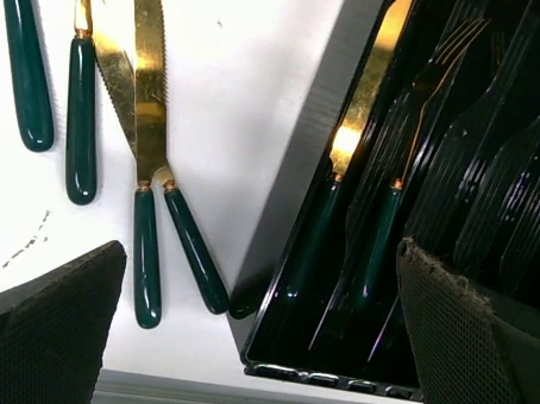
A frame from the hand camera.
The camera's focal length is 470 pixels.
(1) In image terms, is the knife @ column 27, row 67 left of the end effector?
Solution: Yes.
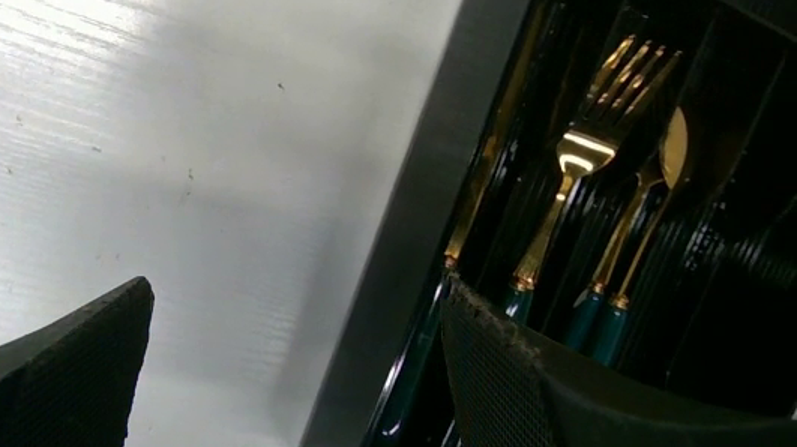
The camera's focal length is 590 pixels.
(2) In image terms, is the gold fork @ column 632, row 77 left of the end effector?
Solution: No.
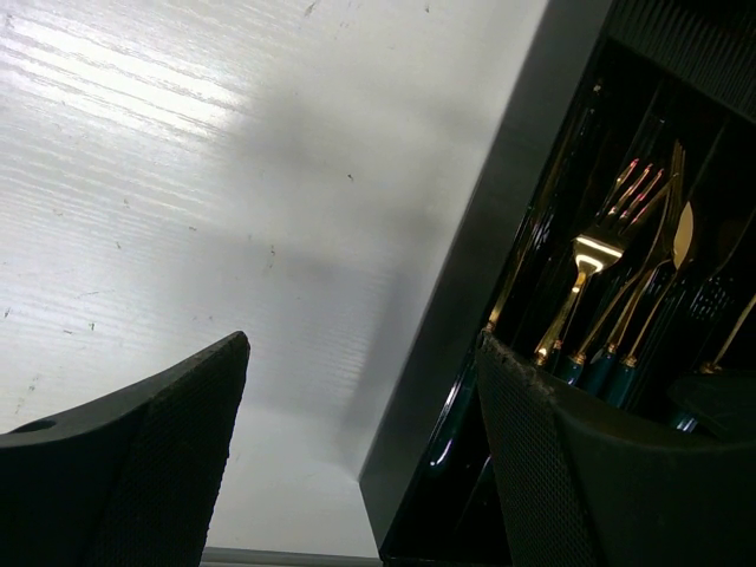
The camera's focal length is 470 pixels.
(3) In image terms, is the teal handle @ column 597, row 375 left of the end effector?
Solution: No.
